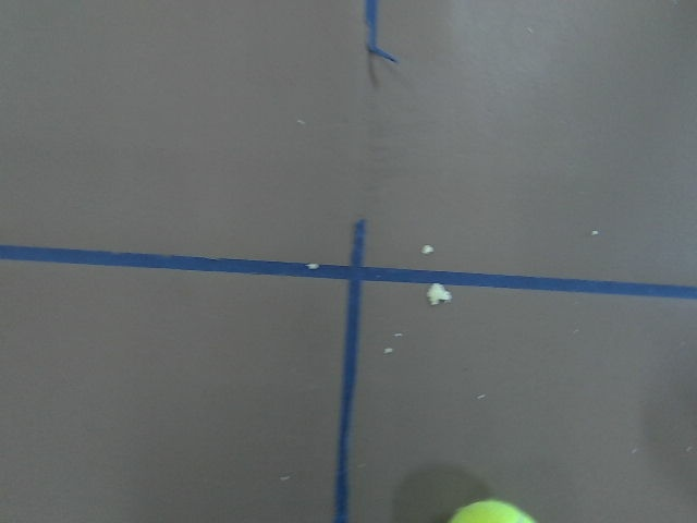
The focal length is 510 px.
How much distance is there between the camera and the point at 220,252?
1.168 feet

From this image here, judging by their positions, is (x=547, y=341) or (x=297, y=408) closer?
(x=297, y=408)

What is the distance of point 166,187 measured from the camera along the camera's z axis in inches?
14.07

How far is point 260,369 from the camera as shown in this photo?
13.69 inches

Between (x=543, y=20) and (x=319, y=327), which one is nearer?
(x=319, y=327)

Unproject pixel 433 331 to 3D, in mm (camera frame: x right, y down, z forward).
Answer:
(62, 49, 367)

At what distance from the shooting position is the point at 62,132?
35.4 centimetres

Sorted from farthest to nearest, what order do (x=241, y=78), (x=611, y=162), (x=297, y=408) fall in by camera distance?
(x=611, y=162)
(x=241, y=78)
(x=297, y=408)

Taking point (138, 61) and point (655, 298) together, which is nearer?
point (138, 61)

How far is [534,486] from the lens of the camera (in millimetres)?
360

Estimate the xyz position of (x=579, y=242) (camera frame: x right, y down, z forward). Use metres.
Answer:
(0.179, -0.016, 0.392)

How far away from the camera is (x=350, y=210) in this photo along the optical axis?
37.2 cm

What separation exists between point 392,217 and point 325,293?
2.99 inches

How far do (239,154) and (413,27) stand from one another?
0.172 meters

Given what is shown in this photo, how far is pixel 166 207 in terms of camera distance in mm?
355

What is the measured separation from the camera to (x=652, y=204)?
40.4 cm

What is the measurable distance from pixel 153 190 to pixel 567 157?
316mm

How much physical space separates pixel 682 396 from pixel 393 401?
22.4 cm

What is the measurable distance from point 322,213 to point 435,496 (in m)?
0.214

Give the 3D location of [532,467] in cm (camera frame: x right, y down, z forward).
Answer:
(13.1, 14.6, 36.1)

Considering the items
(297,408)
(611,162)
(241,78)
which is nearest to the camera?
(297,408)

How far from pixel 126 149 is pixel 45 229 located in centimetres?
7.7

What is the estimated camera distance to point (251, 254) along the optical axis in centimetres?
35.8
